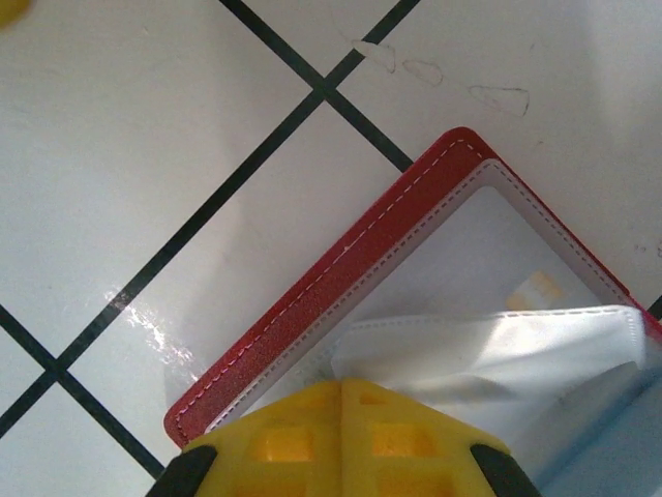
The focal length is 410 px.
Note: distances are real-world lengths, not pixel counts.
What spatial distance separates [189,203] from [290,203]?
26 mm

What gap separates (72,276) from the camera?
10.4 cm

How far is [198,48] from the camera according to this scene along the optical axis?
0.344ft

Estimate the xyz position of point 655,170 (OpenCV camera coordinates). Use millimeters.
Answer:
(82, -21, 102)

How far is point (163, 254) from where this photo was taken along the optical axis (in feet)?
0.342

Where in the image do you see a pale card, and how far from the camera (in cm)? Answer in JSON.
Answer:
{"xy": [517, 270], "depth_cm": 9.7}

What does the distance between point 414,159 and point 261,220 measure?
42 mm

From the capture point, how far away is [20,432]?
4.09 inches

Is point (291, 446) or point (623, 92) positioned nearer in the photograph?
point (291, 446)

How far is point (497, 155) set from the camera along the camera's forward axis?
0.102m

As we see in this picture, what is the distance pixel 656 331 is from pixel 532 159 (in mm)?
51

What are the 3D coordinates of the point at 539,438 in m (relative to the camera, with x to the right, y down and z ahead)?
(0.050, 0.045, 0.097)

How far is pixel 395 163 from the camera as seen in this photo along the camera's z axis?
103mm

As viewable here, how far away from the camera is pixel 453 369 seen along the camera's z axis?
0.097 m

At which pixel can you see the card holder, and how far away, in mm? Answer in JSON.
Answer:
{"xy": [455, 259], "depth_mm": 98}

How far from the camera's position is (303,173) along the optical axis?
0.341ft

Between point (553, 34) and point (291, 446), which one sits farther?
point (553, 34)
